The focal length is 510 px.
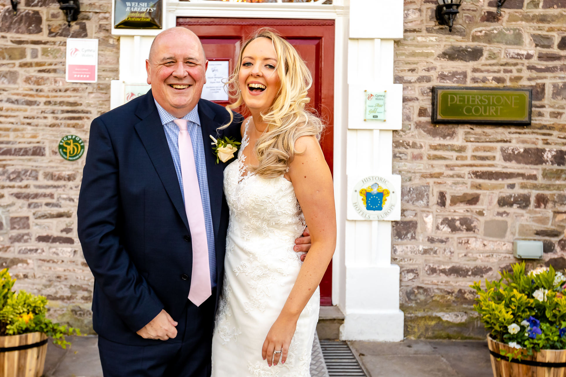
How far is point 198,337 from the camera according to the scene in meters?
2.14

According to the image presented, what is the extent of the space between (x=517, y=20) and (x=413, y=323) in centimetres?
272

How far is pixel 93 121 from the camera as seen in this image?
2.01 metres

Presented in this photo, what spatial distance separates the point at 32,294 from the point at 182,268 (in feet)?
8.74

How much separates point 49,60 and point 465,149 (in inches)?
140

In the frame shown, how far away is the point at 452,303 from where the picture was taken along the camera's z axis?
4418 mm

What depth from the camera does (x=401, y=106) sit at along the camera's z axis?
4245 mm

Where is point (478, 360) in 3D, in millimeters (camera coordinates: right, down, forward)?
(1529, 1344, 3989)

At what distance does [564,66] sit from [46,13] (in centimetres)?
433

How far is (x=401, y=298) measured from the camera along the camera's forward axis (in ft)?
14.4

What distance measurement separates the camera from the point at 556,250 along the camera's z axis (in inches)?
173

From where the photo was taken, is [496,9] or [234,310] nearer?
[234,310]

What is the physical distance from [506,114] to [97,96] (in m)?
3.42

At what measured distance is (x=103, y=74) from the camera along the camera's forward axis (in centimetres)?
421

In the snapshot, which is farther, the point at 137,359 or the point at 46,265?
the point at 46,265

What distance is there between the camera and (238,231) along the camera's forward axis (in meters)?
2.15

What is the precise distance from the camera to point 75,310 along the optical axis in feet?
14.2

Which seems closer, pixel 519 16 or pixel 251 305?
pixel 251 305

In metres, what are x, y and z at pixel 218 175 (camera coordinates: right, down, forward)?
(-0.27, -0.06, 2.14)

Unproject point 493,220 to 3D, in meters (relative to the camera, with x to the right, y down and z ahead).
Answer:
(1.81, 0.27, 4.38)

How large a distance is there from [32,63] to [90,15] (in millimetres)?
623
